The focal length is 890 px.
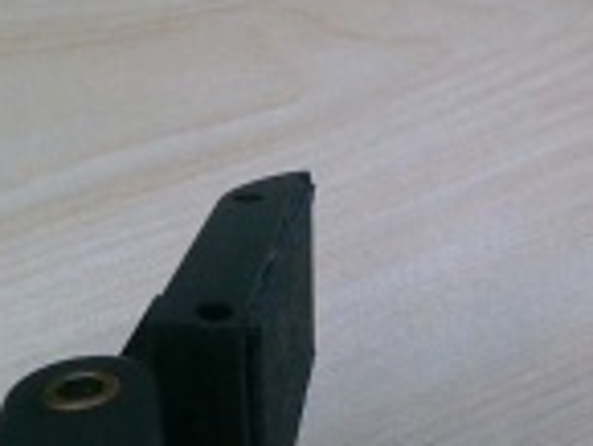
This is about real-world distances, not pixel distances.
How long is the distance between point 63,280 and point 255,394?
88 millimetres

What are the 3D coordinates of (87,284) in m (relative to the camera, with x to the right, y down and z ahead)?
(-0.035, 0.011, 0.160)

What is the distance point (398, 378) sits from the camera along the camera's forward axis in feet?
0.488

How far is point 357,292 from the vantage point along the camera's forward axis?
6.20 inches

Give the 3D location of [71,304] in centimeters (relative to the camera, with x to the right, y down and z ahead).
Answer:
(-3.7, 1.4, 15.8)

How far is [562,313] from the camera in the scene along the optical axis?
154 mm

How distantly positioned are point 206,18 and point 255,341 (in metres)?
0.127

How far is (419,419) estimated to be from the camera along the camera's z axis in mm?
144

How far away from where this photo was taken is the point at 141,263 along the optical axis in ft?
0.530

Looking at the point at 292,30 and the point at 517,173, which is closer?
the point at 517,173

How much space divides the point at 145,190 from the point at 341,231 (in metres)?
0.037

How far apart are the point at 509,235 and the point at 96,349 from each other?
2.98 inches

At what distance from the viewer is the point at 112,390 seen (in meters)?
0.075

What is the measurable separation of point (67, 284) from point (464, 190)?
7.4cm

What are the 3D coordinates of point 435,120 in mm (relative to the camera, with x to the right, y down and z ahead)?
(29, -21, 178)

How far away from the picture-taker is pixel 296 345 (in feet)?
0.331

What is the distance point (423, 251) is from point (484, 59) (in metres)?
0.050

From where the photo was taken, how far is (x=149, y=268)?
0.161m

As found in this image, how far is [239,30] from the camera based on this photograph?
0.629 ft
